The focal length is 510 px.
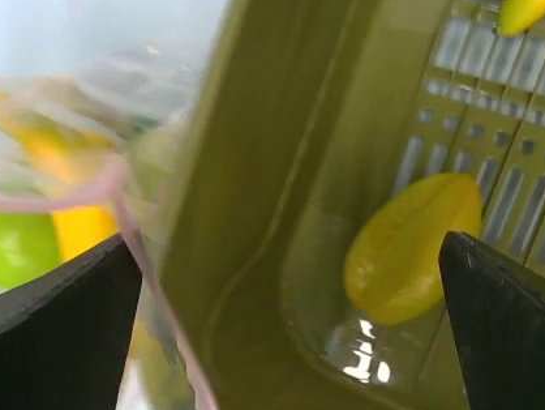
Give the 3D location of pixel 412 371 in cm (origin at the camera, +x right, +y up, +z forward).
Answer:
(8.5, -10.1, 29.8)

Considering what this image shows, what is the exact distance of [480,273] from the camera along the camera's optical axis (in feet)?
0.37

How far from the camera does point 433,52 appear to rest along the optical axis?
1.062 feet

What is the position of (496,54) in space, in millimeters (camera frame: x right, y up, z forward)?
(136, 91, 311)

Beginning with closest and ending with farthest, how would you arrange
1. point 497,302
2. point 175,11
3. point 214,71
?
point 497,302
point 214,71
point 175,11

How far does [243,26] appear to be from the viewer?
0.21 meters

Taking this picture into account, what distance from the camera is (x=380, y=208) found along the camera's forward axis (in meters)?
0.32

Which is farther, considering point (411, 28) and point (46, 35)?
point (46, 35)

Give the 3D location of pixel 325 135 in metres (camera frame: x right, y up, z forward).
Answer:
(0.033, 0.043, 0.321)

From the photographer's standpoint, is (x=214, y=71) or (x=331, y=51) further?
(x=331, y=51)

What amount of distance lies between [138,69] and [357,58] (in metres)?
0.20

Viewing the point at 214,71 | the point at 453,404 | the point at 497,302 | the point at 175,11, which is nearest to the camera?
the point at 497,302

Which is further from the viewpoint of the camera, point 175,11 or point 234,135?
point 175,11

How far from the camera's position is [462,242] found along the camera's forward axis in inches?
5.12

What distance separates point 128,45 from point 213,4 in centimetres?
8.0

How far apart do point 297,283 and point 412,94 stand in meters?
0.14

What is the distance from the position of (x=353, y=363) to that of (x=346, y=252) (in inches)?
2.74

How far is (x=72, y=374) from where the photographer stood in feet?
0.33

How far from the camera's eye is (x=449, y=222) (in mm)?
279

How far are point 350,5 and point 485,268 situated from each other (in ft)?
0.74

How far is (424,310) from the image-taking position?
0.923ft

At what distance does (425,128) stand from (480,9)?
3.09 inches

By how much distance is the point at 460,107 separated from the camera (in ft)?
1.03
